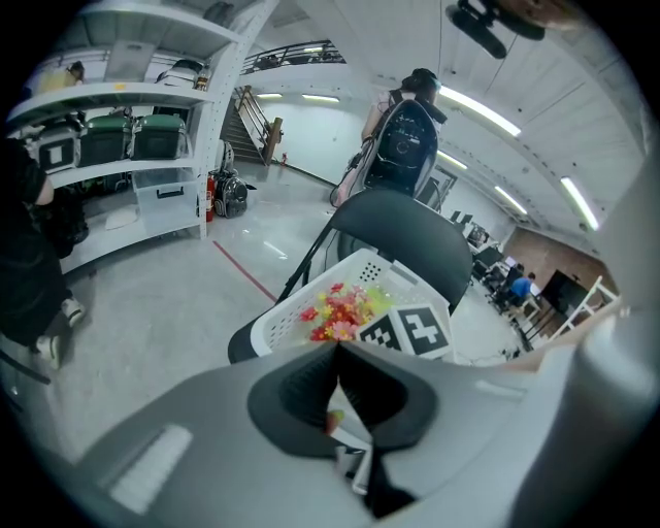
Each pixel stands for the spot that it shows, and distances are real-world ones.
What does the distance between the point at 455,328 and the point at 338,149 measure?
15.221ft

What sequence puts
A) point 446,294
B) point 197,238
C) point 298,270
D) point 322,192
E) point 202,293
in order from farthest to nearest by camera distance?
point 322,192
point 197,238
point 202,293
point 298,270
point 446,294

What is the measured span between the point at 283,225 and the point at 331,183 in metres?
3.12

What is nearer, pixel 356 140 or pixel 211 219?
pixel 211 219

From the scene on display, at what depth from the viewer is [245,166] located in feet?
9.42

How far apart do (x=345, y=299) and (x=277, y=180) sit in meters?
3.33

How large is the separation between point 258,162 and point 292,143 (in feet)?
4.80

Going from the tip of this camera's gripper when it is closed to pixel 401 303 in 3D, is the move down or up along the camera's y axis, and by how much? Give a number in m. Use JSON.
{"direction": "down", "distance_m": 0.048}

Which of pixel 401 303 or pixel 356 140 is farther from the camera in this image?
pixel 356 140

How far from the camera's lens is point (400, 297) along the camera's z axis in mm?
384

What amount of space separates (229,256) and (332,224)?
959mm

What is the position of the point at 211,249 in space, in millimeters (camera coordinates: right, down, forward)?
(-925, -121, 985)

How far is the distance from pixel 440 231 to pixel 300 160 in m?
5.12

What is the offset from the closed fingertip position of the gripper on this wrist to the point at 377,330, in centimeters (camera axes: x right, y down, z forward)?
(3.8, 1.8, 4.9)

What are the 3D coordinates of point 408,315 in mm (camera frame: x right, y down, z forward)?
(76, 52, 149)

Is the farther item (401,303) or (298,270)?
(298,270)

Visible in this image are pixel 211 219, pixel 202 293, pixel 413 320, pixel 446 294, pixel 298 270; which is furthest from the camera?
pixel 211 219

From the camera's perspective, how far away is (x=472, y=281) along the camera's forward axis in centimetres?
341.4

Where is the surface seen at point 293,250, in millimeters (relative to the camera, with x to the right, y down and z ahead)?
(-386, -139, 1397)

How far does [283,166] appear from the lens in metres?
4.28

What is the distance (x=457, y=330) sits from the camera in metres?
1.35

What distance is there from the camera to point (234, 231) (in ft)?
4.12

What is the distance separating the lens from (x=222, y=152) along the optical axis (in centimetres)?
131.6

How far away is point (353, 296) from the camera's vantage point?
0.29 metres

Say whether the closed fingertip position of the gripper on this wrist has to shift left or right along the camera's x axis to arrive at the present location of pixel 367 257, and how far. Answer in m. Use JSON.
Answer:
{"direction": "right", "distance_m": 0.075}

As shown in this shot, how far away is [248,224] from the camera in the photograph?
1.44m

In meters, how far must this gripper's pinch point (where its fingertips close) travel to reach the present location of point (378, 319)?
0.07
